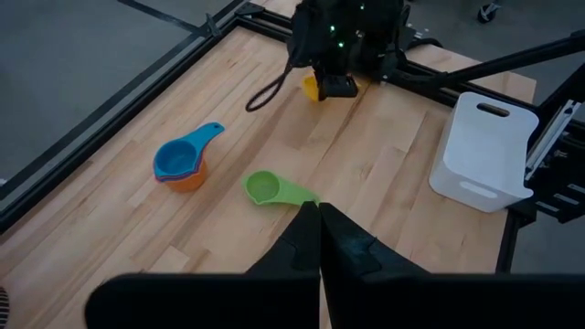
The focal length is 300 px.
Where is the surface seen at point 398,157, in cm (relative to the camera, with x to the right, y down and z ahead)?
(20.3, -2.0, 57.4)

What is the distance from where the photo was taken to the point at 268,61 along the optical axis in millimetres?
710

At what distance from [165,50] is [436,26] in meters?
1.990

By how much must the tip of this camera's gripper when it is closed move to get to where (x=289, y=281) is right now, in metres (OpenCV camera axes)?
(-0.011, -0.006, -0.074)

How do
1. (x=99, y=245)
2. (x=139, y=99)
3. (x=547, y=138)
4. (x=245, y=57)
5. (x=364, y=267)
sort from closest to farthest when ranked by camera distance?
1. (x=364, y=267)
2. (x=99, y=245)
3. (x=547, y=138)
4. (x=139, y=99)
5. (x=245, y=57)

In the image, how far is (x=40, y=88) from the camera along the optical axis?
6.092 ft

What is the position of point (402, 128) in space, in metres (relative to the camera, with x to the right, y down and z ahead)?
(0.224, -0.081, 0.611)

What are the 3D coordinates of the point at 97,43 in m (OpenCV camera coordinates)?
(-1.402, -0.884, 2.082)

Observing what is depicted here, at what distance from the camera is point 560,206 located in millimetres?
677

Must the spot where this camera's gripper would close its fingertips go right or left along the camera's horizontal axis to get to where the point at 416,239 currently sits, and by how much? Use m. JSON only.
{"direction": "right", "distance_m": 0.193}

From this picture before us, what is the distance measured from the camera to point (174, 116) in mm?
620

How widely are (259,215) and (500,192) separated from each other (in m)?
0.387

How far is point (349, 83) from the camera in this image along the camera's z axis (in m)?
0.495

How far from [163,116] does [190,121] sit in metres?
0.061

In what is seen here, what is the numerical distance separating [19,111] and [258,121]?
1965mm

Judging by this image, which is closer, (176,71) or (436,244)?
(436,244)

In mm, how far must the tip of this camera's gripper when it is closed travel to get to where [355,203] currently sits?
428

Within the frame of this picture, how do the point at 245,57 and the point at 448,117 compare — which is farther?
the point at 245,57

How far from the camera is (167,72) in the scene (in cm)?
66.2

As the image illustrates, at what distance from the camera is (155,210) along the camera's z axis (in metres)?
0.513

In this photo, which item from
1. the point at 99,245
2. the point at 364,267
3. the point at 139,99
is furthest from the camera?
the point at 139,99

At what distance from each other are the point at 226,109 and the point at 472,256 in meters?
0.534

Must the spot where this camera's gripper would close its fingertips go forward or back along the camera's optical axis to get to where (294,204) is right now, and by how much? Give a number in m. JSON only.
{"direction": "forward", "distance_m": 0.406}

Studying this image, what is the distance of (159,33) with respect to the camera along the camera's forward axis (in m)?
2.144

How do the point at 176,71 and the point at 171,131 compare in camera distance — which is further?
the point at 176,71

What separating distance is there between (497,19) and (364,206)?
2581 mm

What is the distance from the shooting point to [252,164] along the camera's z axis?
56.1cm
